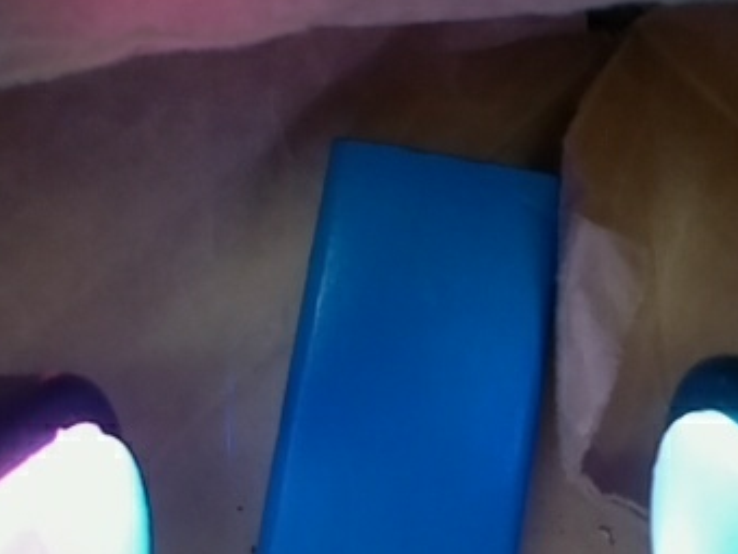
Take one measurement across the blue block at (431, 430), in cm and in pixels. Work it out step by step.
Real span ~ 2.9 cm
Opposite edges: (284, 405), (532, 448)
Span in the image = sqrt((532 - 284)**2 + (448 - 405)**2) = 252 px
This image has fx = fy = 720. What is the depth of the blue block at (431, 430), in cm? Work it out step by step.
Depth = focal length * real span / span in the image = 720 * 2.9 / 252 = 8.3 cm
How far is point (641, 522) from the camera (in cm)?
9.3
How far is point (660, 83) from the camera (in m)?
0.096
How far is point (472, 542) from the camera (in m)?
0.079
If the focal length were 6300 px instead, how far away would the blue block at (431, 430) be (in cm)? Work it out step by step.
Depth = focal length * real span / span in the image = 6300 * 2.9 / 252 = 72.5 cm
